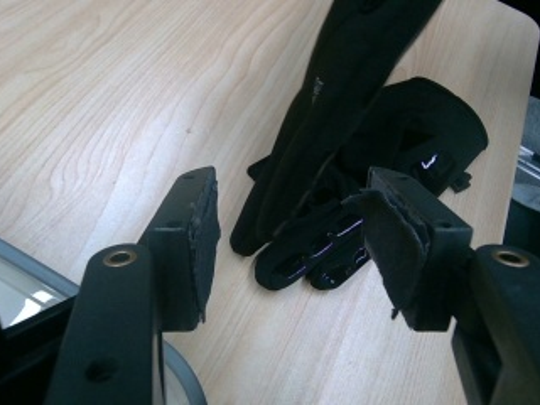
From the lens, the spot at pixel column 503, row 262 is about 7.2 cm away.
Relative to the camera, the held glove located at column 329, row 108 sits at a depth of 14.3 cm.
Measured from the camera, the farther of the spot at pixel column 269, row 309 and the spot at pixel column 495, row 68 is the spot at pixel column 495, row 68.
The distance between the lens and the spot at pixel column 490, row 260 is 7.2 cm.
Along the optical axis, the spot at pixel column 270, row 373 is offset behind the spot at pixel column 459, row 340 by 12.3 cm.
